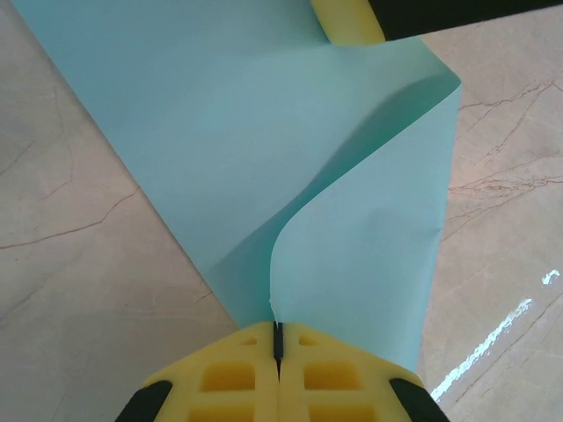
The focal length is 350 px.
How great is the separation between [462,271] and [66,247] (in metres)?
0.119

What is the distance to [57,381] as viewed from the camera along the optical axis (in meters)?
0.081

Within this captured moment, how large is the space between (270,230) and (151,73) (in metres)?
0.051

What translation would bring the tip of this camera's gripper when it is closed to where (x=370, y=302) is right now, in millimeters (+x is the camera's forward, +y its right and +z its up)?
(9, 27, 8)

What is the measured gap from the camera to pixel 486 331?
0.119 meters

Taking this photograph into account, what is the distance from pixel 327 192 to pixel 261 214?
0.020 meters

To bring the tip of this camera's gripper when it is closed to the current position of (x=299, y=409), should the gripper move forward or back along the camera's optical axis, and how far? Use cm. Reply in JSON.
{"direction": "back", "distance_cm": 3.9}

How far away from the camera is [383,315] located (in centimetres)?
10.4

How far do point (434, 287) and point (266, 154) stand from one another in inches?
2.76

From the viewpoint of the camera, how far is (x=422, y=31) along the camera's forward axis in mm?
61

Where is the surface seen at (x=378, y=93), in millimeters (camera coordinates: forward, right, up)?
(106, 31, 37)

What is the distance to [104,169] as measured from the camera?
0.279ft

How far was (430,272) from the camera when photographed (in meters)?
0.110

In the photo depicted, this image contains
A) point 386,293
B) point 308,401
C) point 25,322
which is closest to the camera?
point 308,401

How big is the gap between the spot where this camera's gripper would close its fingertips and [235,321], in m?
0.013

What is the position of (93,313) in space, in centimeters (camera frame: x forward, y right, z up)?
(8.4, -4.5, -2.5)

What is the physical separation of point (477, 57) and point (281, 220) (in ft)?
0.300

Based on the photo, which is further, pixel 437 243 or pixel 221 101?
pixel 437 243

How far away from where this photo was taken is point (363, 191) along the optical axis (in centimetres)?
10.2

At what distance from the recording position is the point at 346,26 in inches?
3.12

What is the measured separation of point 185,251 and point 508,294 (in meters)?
0.113

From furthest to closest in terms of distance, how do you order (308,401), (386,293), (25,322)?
1. (386,293)
2. (25,322)
3. (308,401)

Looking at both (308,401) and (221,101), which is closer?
(308,401)

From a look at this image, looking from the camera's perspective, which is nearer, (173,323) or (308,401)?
(308,401)

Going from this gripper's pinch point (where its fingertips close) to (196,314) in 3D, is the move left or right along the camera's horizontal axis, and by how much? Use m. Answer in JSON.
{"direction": "left", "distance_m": 0.022}

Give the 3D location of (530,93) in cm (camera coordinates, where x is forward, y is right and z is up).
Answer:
(12.6, 9.3, 4.4)

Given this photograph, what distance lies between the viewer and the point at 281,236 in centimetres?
9.6
